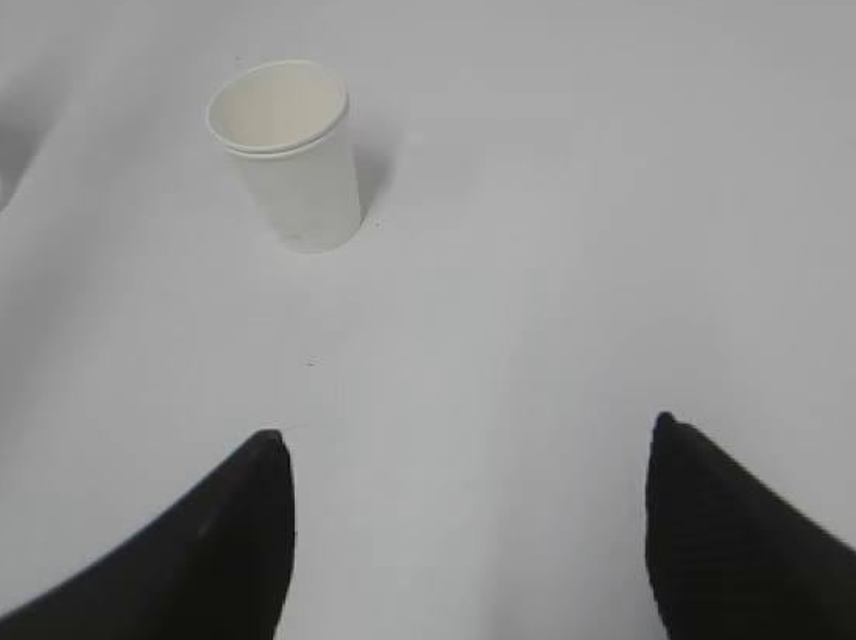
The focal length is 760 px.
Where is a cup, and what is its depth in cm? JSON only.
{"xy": [289, 154], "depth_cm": 37.6}
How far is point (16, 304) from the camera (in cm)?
43.9
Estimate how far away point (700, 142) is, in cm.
47.4
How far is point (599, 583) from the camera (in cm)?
31.6
